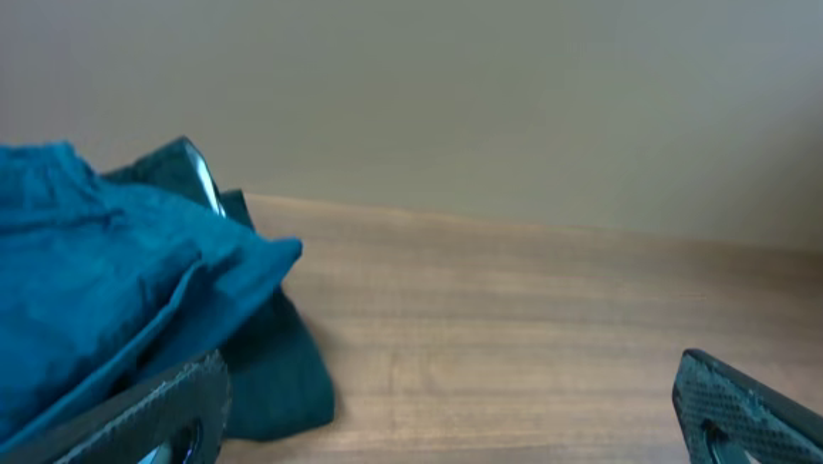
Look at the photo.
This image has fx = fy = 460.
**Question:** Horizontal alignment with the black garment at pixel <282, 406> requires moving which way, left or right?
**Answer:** left

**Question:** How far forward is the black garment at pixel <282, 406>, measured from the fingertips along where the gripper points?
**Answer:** 163 mm

